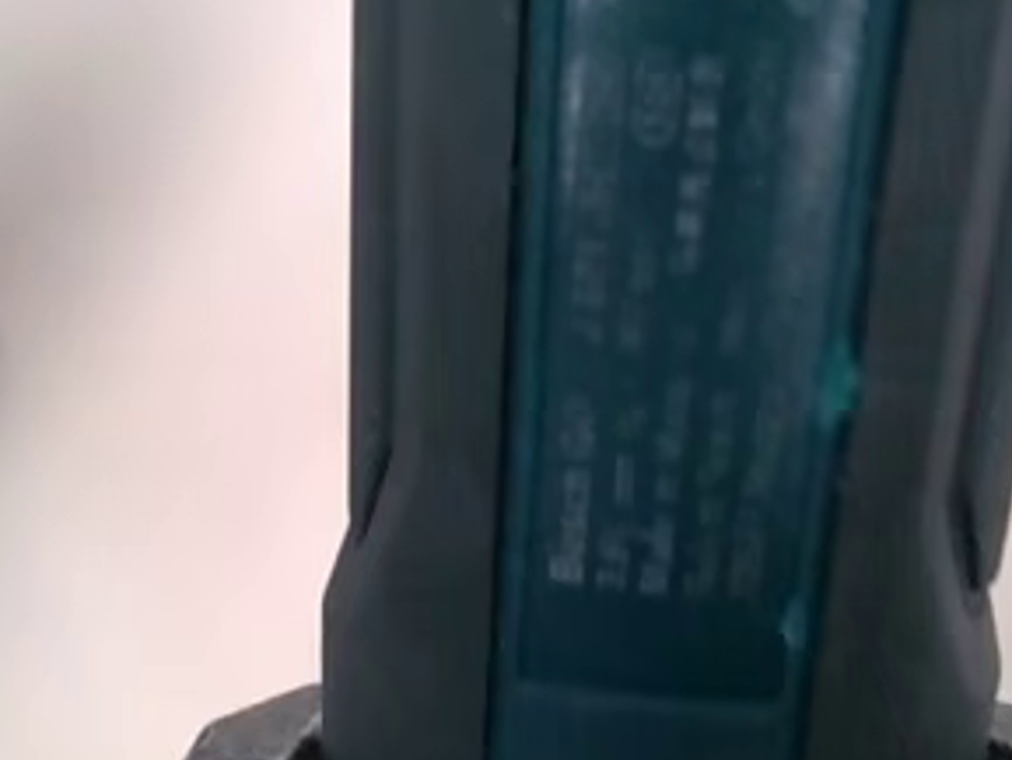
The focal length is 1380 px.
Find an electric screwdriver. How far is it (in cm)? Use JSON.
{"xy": [730, 15], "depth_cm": 5.5}
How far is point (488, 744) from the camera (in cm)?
6.5
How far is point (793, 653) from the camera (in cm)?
6.1
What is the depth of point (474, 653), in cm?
6.3
